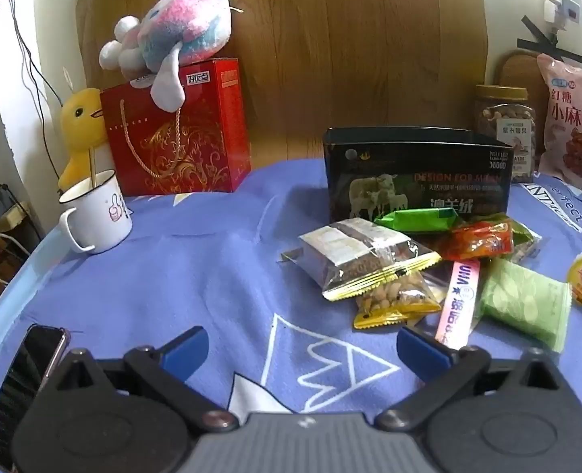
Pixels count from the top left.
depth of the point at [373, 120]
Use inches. The depth is 18.1 in.
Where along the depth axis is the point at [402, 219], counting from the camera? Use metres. The point at [402, 219] sits about 0.230 m away.
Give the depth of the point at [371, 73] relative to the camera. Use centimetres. About 41.4 cm from the camera.
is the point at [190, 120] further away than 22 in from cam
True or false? false
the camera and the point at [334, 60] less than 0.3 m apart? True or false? false
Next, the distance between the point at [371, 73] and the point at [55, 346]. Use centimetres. Around 53.7 cm.
